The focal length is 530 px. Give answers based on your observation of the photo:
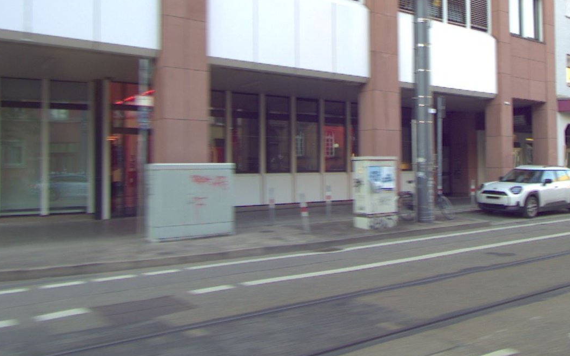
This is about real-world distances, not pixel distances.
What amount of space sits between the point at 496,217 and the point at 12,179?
1331 cm

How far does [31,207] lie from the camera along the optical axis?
15.1 metres

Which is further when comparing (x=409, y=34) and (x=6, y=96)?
(x=409, y=34)

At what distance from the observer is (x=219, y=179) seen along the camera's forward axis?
11.8 meters

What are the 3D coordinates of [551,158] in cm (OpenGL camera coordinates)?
(1055, 72, -1998)

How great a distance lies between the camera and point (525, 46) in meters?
19.0

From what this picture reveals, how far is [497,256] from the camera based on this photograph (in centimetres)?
848

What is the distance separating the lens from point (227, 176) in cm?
1188

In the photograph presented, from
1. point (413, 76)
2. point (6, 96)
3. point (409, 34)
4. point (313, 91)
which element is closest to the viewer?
point (413, 76)

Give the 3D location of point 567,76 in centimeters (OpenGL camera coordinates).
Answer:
(1278, 441, -2262)

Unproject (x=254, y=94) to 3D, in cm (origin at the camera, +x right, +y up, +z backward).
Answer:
(-95, 264, -1764)

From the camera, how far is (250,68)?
43.7 feet

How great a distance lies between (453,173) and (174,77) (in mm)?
15768

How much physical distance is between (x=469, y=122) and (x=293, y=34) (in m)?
12.6

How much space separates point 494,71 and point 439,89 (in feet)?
9.34

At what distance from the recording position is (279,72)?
13.8 meters

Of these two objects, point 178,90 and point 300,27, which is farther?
point 300,27

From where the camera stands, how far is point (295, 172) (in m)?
18.4

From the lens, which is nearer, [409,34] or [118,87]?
[409,34]

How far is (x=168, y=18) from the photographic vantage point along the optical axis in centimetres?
1185

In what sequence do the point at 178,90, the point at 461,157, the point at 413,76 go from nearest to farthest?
the point at 178,90 → the point at 413,76 → the point at 461,157

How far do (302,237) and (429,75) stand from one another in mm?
7735

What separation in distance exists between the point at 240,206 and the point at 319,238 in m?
6.46
